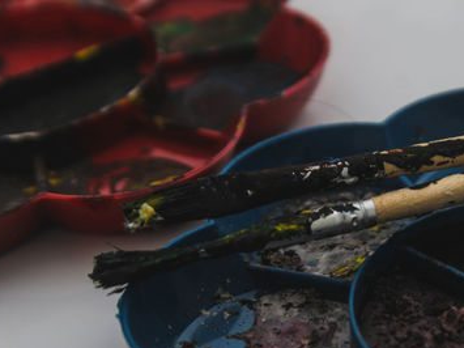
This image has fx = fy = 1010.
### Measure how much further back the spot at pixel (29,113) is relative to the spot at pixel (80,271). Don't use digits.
Two inches

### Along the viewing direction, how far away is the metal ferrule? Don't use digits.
Nine inches

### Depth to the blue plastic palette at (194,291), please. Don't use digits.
Ten inches

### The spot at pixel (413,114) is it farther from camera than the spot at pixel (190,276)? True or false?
True

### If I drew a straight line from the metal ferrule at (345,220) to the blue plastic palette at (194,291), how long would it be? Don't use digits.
Two inches

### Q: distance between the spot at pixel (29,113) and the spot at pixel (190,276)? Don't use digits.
Four inches

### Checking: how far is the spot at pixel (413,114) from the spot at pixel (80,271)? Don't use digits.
Four inches

